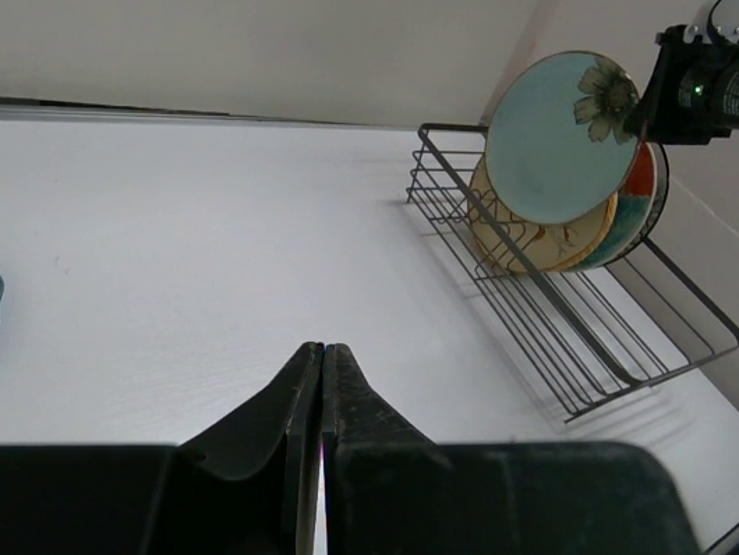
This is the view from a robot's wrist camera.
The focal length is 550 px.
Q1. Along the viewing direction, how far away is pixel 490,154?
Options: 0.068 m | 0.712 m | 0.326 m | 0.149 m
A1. 0.712 m

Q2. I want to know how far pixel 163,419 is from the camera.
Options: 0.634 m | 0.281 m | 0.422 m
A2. 0.422 m

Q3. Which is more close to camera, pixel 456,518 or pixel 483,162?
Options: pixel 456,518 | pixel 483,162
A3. pixel 456,518

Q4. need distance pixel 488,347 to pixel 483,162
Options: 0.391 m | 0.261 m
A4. 0.261 m

